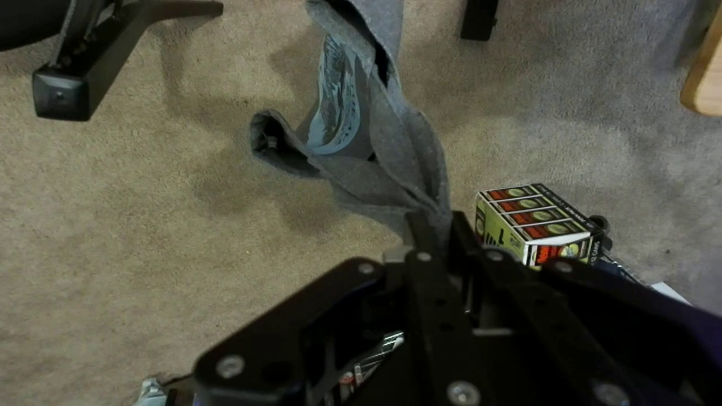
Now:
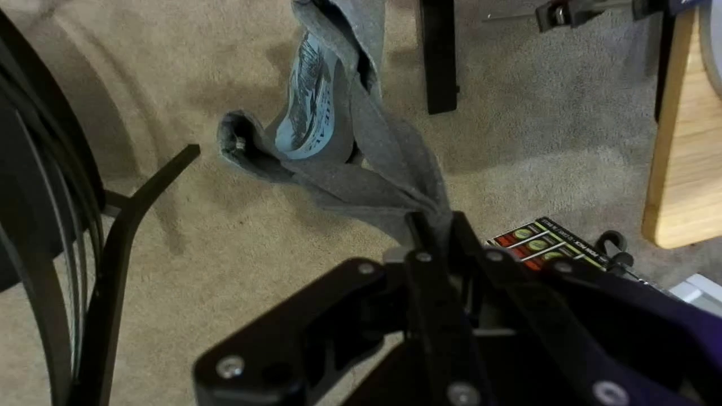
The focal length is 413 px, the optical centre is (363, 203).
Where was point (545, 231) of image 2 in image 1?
[538, 194]
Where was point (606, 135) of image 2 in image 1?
[620, 116]
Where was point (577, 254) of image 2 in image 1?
[566, 217]
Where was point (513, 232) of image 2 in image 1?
[507, 190]
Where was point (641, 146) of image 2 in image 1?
[649, 137]
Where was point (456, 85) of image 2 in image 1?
[494, 18]
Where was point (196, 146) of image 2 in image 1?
[220, 6]
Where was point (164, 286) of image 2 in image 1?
[153, 149]
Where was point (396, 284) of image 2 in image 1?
on the gripper
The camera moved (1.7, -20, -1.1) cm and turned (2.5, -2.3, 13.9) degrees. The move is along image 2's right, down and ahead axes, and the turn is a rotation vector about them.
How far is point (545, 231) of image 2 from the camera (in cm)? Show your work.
Match in image 1: (538, 194)
Lens distortion: small
With the camera's turn undone = (538, 194) rotated by (-2.5, 2.3, -13.9) degrees = (552, 167)
Disparity in y = 167 - 231 = -64 px
Pixels from centre = 167 - 203 = -36 px
Depth = (focal length * move down - pixels from centre * move ahead) / disparity = (413 * (-20) - (-36) * (-1.1)) / (-64) = (-8260 - 39.6) / (-64) = -8299.6 / (-64) = 129.7 cm
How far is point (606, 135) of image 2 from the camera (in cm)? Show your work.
Match in image 1: (620, 116)
Lens distortion: small
With the camera's turn undone = (620, 116) rotated by (-2.5, 2.3, -13.9) degrees = (613, 71)
Disparity in y = 71 - 135 = -64 px
Pixels from centre = 71 - 203 = -132 px
Depth = (focal length * move down - pixels from centre * move ahead) / disparity = (413 * (-20) - (-132) * (-1.1)) / (-64) = (-8260 - 145.2) / (-64) = -8405.2 / (-64) = 131.3 cm
